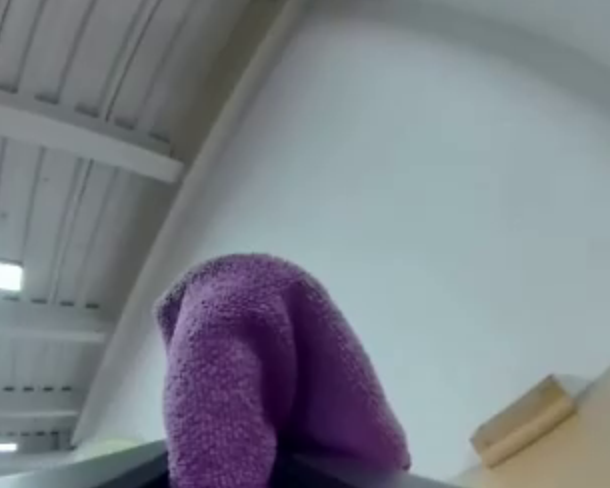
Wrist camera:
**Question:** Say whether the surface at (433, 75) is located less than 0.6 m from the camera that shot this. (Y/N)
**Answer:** N

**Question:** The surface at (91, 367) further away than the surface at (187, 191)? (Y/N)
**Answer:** Y

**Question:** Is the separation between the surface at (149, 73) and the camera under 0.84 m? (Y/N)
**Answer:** N

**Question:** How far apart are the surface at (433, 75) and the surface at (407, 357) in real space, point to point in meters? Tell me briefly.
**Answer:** Roughly 0.85 m.

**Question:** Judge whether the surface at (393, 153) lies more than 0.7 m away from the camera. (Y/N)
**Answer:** Y

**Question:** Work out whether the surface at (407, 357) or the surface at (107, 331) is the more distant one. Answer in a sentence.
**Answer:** The surface at (107, 331) is the more distant one.

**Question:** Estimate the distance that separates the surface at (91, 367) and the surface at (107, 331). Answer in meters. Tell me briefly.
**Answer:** 0.80 m

